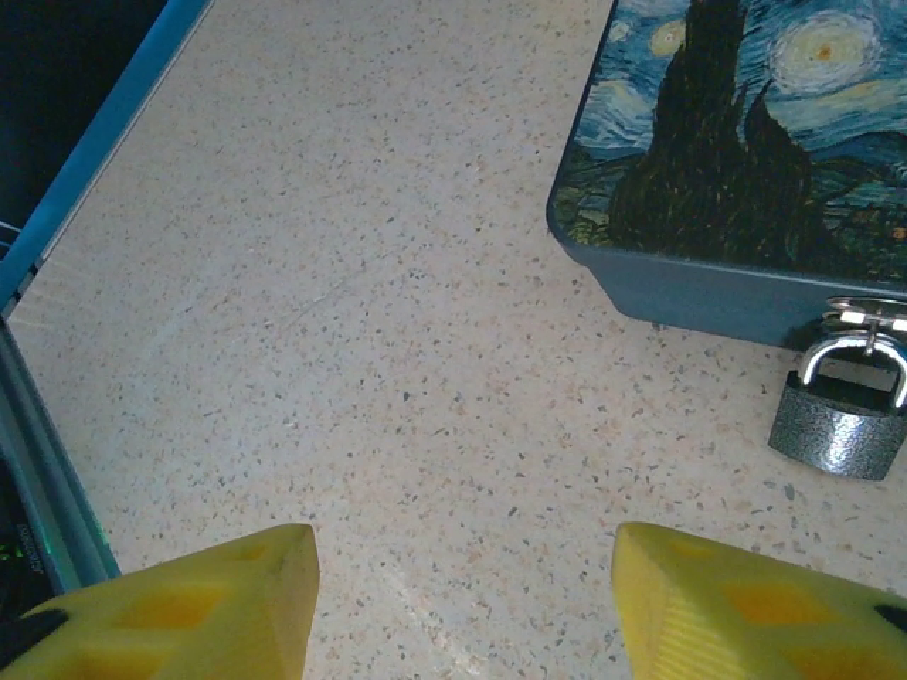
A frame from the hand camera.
Which vertical edge of the frame is the closest one to the dark blue painting-print box near x=729, y=194, right or left?
Right.
What sign is the padlock near x=839, y=425's horizontal offset from centre if rightward counts as positive, positive or negative?
Positive.
